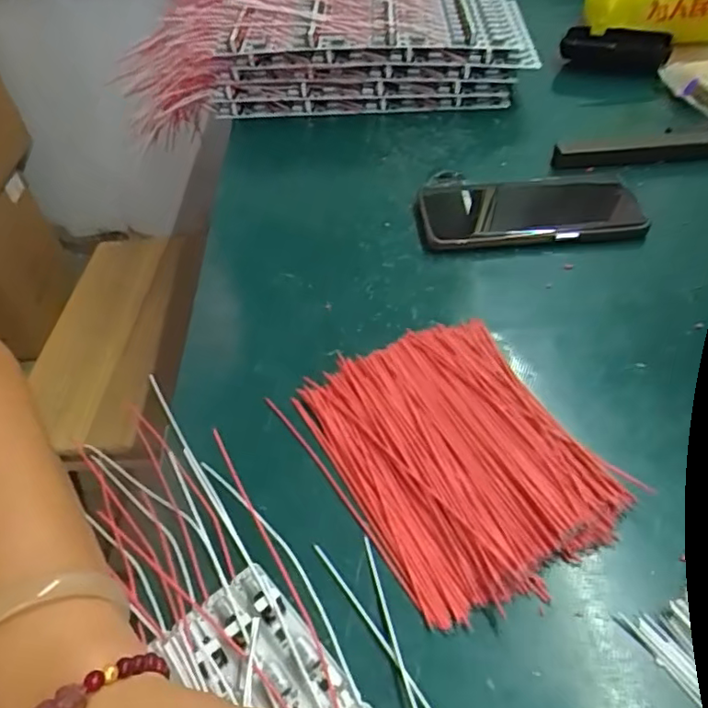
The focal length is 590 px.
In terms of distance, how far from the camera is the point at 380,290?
1.344ft

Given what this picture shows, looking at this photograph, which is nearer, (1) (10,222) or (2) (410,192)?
(2) (410,192)

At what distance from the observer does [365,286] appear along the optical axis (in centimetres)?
41.4

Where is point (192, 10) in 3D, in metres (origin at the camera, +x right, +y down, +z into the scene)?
(-0.160, -0.341, 0.586)

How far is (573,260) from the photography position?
1.371 feet

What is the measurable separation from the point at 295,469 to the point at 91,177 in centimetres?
143.5

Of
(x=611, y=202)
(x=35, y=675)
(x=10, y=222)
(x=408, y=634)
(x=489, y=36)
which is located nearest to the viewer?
(x=35, y=675)

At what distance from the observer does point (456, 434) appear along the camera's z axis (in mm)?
307

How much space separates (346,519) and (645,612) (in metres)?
0.14

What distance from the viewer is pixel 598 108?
0.57m

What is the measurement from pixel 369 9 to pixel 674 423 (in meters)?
0.50

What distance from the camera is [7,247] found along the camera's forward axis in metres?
1.31

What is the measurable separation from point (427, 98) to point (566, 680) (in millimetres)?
508

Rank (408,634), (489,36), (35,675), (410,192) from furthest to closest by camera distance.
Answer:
(489,36) > (410,192) > (408,634) > (35,675)

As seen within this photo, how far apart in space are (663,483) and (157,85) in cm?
60.2

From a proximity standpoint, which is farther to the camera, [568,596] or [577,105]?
[577,105]

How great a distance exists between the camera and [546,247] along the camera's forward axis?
42.7 centimetres

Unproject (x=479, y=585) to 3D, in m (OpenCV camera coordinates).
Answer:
(0.056, 0.103, 0.261)

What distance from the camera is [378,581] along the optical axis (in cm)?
27.0

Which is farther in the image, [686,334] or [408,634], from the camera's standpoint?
[686,334]

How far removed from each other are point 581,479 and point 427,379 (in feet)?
0.31

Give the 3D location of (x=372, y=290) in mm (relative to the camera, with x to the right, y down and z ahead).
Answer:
(13, -45, 410)

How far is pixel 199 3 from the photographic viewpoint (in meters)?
0.60
